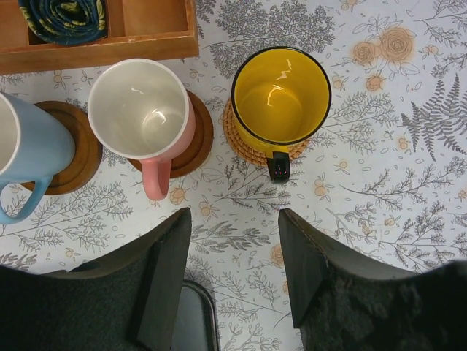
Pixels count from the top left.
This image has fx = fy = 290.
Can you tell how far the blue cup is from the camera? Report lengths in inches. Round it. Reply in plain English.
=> The depth is 10 in.
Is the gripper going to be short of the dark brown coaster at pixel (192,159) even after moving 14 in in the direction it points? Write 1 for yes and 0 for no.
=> 0
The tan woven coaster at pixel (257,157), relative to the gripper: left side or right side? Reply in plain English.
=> Right for the tan woven coaster at pixel (257,157).
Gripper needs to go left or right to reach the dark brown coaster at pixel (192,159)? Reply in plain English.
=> I'd say left.
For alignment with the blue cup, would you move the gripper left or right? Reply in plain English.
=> Left, that's it.
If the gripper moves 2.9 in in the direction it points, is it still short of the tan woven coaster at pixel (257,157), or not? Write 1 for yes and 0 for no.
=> 1
